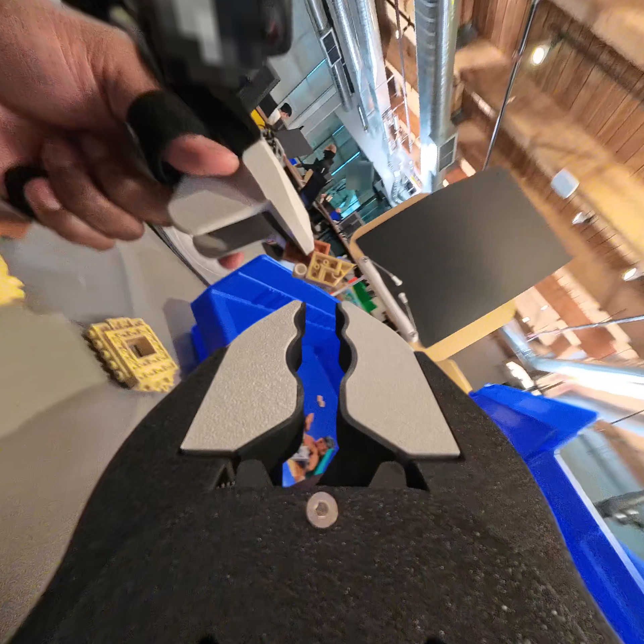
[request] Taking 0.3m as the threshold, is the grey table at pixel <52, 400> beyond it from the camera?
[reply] no
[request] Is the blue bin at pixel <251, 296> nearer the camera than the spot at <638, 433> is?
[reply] yes
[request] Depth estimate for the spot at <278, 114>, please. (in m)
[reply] 4.152m
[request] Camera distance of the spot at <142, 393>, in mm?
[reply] 183mm
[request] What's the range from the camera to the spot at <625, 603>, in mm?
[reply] 205mm
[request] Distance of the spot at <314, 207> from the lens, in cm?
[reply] 437.8cm
